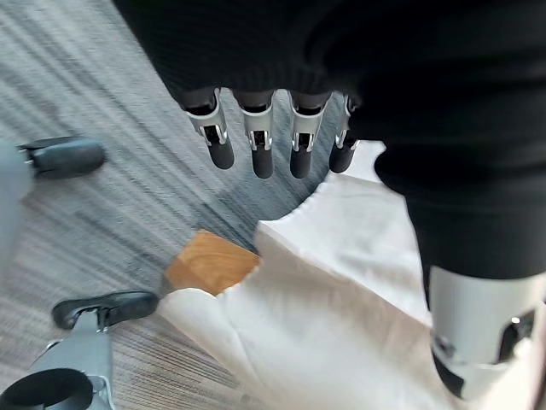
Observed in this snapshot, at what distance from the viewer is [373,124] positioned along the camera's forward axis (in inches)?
2.40

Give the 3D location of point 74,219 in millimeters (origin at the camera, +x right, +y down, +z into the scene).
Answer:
(-377, 0, 494)

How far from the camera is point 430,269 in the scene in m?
0.07

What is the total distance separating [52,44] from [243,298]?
1.690ft

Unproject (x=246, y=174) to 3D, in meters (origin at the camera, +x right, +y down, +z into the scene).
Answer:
(-0.080, -0.113, 0.662)

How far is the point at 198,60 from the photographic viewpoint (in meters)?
0.07

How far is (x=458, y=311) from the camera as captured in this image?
0.07 m

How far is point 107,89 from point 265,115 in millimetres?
495

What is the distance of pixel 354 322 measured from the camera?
278 millimetres

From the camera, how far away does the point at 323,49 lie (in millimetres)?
57

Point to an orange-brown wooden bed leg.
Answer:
(210, 264)

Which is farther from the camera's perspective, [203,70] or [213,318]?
[213,318]

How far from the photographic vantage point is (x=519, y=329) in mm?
62

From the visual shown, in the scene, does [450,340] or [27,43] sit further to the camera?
[27,43]

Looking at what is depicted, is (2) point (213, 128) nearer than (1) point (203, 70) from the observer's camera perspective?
No

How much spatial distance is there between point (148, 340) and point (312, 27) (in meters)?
0.70

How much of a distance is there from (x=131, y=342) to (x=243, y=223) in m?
0.36

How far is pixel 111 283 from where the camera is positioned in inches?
21.38
